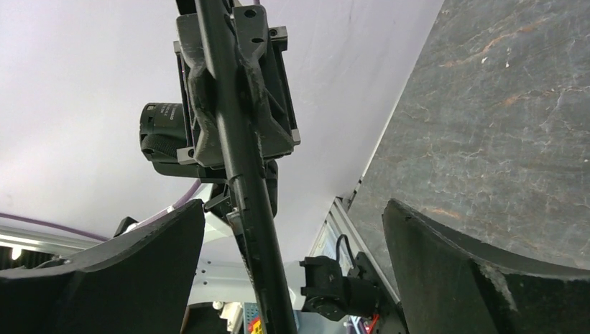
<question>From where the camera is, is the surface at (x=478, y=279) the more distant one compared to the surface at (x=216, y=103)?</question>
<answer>No.</answer>
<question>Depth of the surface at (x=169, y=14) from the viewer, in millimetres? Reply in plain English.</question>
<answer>The surface at (x=169, y=14) lies at roughly 598 mm from the camera.</answer>
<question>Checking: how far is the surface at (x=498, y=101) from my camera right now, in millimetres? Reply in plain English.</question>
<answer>The camera is separated from the surface at (x=498, y=101) by 419 mm.</answer>
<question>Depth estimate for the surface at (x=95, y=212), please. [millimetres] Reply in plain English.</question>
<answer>Relative to the camera, the surface at (x=95, y=212) sits at a depth of 728 mm.</answer>
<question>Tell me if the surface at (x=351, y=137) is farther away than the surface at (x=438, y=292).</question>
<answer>Yes.</answer>
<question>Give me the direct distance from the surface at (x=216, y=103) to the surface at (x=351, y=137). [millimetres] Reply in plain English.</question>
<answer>The direct distance between the surface at (x=216, y=103) and the surface at (x=351, y=137) works out to 664 mm.</answer>
